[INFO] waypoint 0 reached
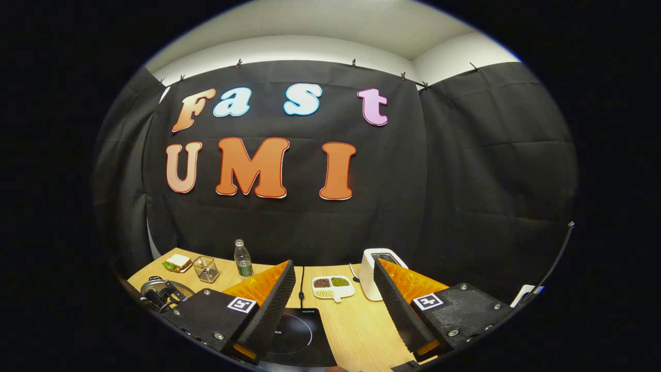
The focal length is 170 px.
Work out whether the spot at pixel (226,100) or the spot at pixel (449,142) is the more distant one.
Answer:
The spot at pixel (449,142) is the more distant one.
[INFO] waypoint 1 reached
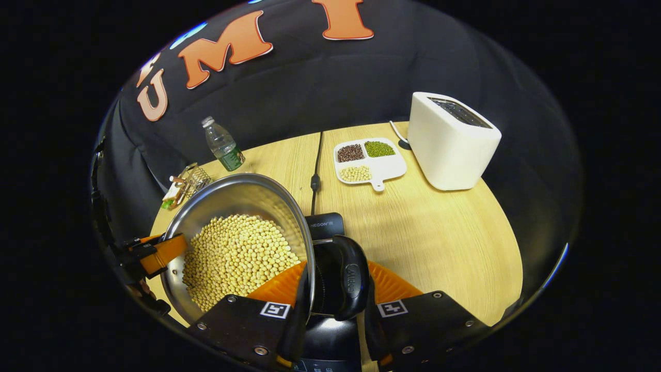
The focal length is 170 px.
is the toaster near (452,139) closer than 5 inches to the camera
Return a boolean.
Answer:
False
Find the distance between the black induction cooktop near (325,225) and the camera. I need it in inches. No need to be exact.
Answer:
9 inches or so.
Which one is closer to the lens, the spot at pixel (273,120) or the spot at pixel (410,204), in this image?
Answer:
the spot at pixel (410,204)
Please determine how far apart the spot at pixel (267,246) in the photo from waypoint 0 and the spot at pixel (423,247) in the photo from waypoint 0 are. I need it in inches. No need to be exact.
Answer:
Looks like 32 inches.
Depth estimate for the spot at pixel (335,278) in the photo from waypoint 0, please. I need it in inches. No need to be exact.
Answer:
Looks like 23 inches.
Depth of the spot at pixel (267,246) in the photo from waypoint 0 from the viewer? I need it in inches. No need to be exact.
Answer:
Around 26 inches.
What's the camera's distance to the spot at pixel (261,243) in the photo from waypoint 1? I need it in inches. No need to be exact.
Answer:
It's roughly 8 inches from the lens.
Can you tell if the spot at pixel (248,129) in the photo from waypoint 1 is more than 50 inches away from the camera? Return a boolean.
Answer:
False
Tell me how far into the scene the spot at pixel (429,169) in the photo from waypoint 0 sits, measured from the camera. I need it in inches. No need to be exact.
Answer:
32 inches from the camera.
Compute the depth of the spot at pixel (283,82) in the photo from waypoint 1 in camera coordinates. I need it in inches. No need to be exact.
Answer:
The camera is 16 inches from the spot at pixel (283,82) in the photo from waypoint 1.
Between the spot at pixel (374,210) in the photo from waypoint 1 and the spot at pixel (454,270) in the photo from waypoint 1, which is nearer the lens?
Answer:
The closer one is the spot at pixel (454,270) in the photo from waypoint 1.
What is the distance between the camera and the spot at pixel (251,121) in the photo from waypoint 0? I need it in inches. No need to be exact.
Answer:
About 23 inches.
